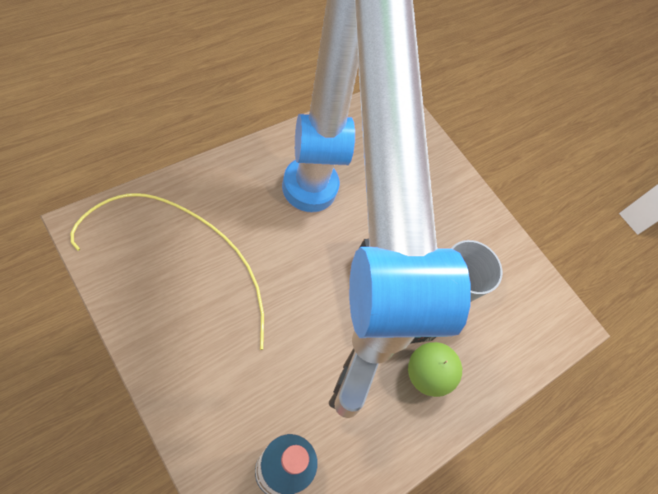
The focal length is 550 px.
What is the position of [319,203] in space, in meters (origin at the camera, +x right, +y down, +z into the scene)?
(-0.016, -0.074, 0.941)

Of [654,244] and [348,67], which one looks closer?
[348,67]

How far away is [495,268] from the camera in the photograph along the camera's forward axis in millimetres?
868

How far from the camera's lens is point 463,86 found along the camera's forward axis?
2056mm

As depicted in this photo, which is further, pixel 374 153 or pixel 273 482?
pixel 273 482

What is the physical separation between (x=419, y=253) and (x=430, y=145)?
683mm

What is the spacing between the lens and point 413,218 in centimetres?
45.6

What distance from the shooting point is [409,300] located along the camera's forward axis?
1.402ft

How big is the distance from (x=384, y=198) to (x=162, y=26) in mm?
1728

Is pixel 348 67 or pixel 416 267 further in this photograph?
pixel 348 67

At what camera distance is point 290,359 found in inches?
33.24

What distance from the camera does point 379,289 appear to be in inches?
16.64

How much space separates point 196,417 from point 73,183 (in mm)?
1059

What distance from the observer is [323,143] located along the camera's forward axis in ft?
2.70

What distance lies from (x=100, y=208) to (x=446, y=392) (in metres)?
0.62

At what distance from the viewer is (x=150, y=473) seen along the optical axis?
1.29m

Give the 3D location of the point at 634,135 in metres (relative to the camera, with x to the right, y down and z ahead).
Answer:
(1.179, -0.430, 2.117)
